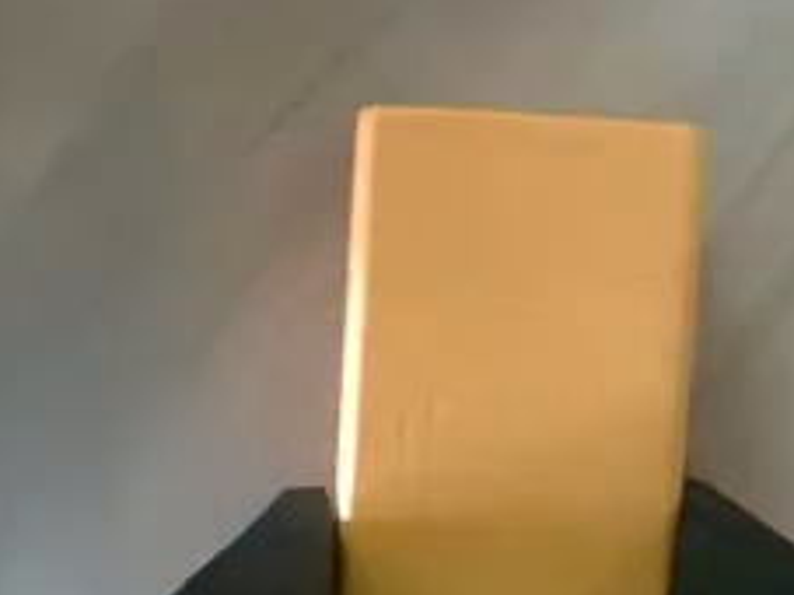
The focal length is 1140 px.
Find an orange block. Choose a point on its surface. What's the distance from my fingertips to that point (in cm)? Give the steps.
Where the fingertips would meet: pixel (495, 548), depth ≈ 11.0 cm
Orange block: pixel (526, 215), depth ≈ 9.2 cm
Ahead = object depth - fingertip depth = 9.2 - 11.0 = -1.8 cm
Right of the fingertips ≈ 0.1 cm
Down from the fingertips ≈ -3.0 cm
Total distance = √(ahead² + right² + down²) = √((-1.8)² + 0.1² + (-3.0)²) = 3.5 cm
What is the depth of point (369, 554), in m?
0.09
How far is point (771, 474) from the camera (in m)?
0.12
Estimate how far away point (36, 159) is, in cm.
10.8
